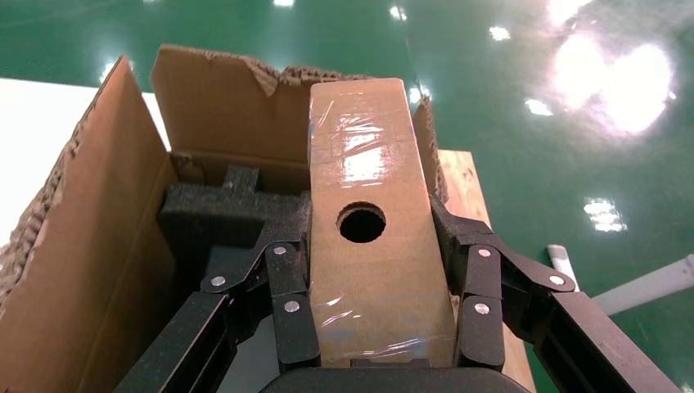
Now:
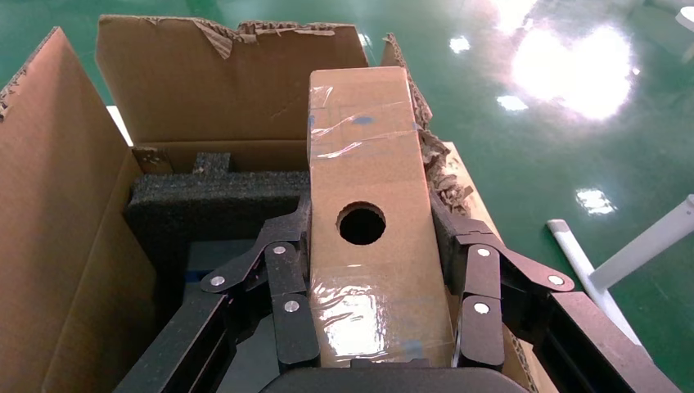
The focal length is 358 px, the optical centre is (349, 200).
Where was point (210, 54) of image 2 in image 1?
[255, 89]
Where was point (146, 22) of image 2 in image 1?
[201, 56]
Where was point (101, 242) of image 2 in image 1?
[136, 246]
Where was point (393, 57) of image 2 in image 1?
[424, 124]
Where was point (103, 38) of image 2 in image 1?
[160, 64]
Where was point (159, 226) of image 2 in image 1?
[186, 230]
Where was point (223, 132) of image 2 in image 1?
[255, 150]
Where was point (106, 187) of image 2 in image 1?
[146, 195]
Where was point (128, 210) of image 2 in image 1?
[161, 214]
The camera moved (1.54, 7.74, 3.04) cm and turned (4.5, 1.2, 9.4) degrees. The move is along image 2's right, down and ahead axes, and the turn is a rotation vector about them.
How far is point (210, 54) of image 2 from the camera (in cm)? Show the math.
Same point in image 1: (255, 89)
Lens distortion: small
With the camera's turn undone = (255, 89) rotated by (-4.5, -1.2, -9.4) degrees = (234, 136)
Shift in y = 136 - 54 = 82 px
Pixels from centre = 136 - 200 = -64 px
Depth = (focal length * move down - pixels from centre * move ahead) / shift = (358 * 7.74 - (-64) * 3.04) / 82 = (2770.92 - (-194.56)) / 82 = 2965.48 / 82 = 36.2 cm
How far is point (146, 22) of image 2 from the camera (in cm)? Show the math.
Same point in image 1: (201, 56)
Lens distortion: small
With the camera's turn undone = (201, 56) rotated by (-4.5, -1.2, -9.4) degrees = (177, 112)
Shift in y = 112 - 22 = 90 px
Pixels from centre = 112 - 200 = -88 px
Depth = (focal length * move down - pixels from centre * move ahead) / shift = (358 * 7.74 - (-88) * 3.04) / 90 = (2770.92 - (-267.52)) / 90 = 3038.44 / 90 = 33.8 cm
